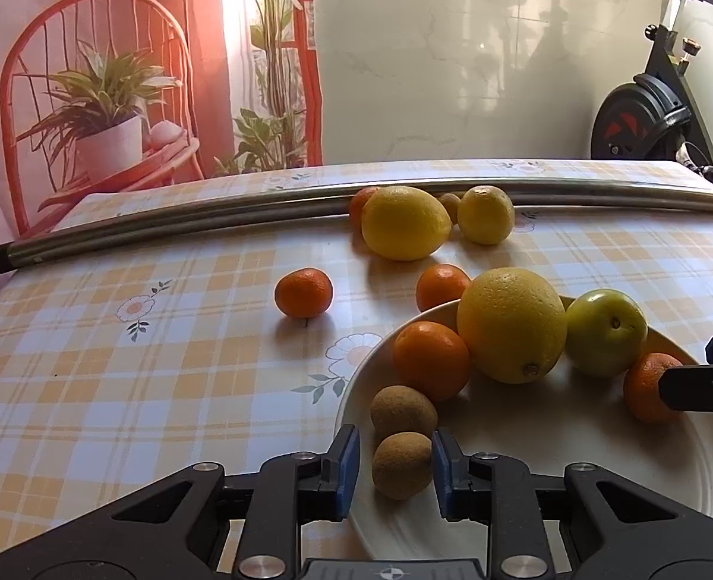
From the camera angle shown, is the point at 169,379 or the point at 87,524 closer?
the point at 87,524

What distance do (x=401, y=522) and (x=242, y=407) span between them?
10.5 cm

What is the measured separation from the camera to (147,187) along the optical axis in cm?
73.4

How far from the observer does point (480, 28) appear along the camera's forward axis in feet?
4.061

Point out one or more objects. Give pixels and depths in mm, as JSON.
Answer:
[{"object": "exercise bike", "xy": [657, 107], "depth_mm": 972}, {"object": "long metal pole", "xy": [193, 220], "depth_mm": 380}, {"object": "large yellow citrus", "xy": [511, 334], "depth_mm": 192}, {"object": "green apple", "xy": [606, 332], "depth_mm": 193}]

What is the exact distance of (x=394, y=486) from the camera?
0.159m

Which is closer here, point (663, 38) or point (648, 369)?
point (648, 369)

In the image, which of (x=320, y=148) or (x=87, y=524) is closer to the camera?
(x=87, y=524)

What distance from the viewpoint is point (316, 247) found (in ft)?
1.157

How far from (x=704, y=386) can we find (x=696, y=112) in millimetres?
1158

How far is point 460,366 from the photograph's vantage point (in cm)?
19.7

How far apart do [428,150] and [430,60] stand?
316mm

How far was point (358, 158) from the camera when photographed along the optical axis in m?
1.443

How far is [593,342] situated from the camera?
0.195 metres

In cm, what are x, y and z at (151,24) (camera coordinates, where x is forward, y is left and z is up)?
(63.2, 37.4, 48.1)

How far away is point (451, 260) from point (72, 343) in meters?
0.289

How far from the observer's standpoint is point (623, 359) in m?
0.191

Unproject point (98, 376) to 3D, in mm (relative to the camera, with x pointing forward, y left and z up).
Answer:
(245, 164, -50)
